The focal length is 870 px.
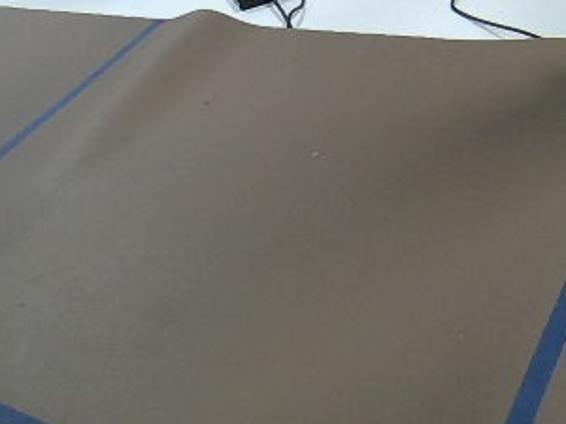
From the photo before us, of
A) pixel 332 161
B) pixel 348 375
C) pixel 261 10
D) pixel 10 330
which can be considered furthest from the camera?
pixel 261 10

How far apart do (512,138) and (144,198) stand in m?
0.223

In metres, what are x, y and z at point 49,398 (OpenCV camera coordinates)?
(-0.115, 0.093, 0.419)

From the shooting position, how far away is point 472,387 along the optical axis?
0.392 metres

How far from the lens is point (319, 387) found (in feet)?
1.323

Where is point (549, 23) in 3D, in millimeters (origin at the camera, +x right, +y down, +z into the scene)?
(247, -177, 862)

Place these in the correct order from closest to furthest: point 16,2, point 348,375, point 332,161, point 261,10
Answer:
1. point 348,375
2. point 332,161
3. point 261,10
4. point 16,2

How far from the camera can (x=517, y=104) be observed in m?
0.563

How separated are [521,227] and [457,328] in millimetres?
81

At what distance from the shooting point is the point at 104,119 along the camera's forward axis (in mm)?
635

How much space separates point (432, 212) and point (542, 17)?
0.455m

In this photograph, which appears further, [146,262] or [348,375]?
[146,262]

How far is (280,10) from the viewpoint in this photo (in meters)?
0.981

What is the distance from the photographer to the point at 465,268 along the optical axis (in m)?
0.453

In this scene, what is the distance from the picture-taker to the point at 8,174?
59.4 centimetres

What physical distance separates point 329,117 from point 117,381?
247 mm

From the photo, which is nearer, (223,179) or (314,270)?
(314,270)

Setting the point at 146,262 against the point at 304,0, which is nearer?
the point at 146,262

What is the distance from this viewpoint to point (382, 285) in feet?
1.481

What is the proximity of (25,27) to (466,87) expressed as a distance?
1.406 ft

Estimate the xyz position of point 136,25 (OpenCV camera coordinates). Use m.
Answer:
(-0.128, -0.164, 0.757)

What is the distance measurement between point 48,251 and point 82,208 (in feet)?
0.143

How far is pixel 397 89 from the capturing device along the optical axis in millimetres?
602
